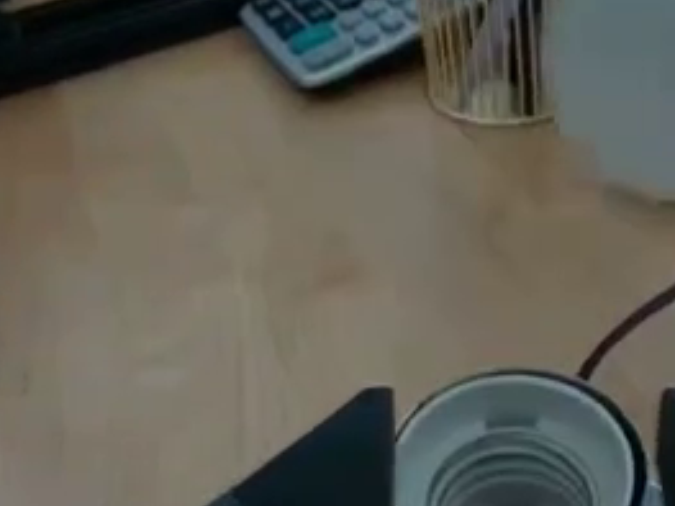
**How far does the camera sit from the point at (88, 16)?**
19.5 in.

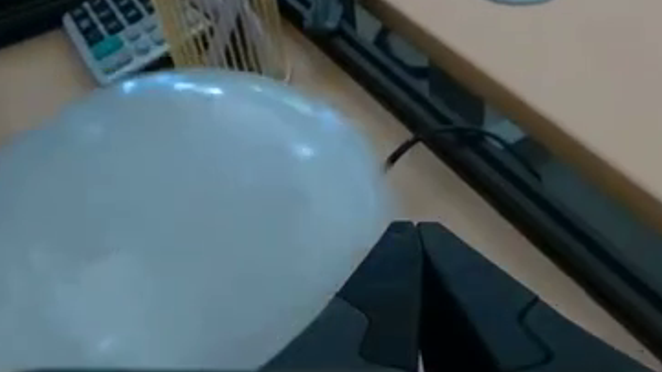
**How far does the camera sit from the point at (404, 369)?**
2.3 in.

